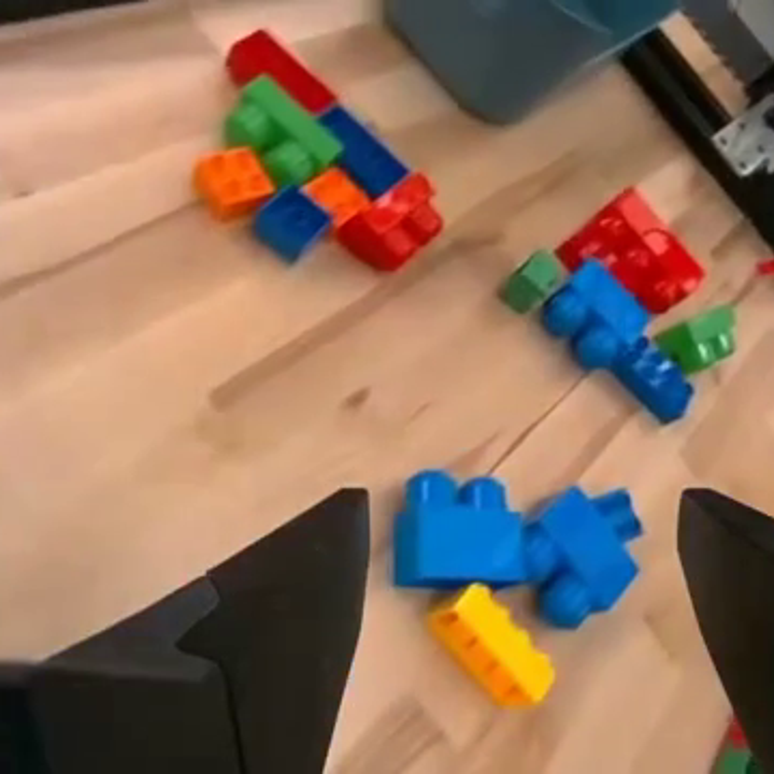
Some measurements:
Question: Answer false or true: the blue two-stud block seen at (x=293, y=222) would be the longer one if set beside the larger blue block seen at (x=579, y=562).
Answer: false

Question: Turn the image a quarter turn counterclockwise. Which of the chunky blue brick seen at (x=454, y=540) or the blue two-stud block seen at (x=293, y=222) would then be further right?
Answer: the chunky blue brick

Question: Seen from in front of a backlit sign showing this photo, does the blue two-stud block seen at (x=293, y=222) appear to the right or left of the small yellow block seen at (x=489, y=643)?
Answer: left

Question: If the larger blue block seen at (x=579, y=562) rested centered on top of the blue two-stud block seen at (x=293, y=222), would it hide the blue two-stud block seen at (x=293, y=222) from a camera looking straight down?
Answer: yes

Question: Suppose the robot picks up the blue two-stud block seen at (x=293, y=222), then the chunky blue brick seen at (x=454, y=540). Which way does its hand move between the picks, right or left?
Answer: right

